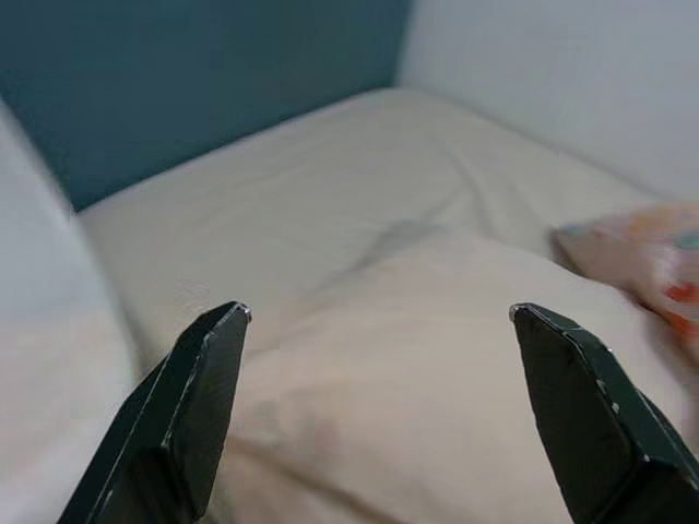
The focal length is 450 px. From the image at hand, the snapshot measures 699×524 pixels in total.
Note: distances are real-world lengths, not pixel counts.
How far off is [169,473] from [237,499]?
0.372 meters

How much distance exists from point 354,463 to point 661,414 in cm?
24.6

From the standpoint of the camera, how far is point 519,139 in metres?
0.953

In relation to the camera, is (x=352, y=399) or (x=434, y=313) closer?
(x=352, y=399)

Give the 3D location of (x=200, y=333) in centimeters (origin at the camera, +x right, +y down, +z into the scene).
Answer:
(-3.0, 1.4, 8.7)

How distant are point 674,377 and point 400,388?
0.698ft

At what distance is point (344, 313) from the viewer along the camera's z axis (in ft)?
1.165

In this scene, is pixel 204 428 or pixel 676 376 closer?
pixel 204 428

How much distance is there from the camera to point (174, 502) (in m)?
0.071

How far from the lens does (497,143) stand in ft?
3.044

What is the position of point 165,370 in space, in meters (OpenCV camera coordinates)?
(-0.033, 0.019, 0.078)

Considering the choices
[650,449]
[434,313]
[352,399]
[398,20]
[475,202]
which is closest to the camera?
[650,449]

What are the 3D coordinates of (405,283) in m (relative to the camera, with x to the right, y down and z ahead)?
(0.047, 0.020, 0.393)

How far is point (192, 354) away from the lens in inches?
3.17

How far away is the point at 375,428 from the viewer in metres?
0.284

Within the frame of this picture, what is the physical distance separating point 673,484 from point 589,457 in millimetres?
16

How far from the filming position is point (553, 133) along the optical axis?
92.8 cm

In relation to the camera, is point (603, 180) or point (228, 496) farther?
point (603, 180)

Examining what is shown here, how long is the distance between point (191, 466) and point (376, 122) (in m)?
0.912

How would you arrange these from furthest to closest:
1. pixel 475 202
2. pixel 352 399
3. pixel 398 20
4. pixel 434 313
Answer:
pixel 398 20
pixel 475 202
pixel 434 313
pixel 352 399

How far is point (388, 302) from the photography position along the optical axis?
1.196 feet

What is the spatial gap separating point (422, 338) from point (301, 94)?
69.8cm

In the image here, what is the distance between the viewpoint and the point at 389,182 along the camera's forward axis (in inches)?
31.37
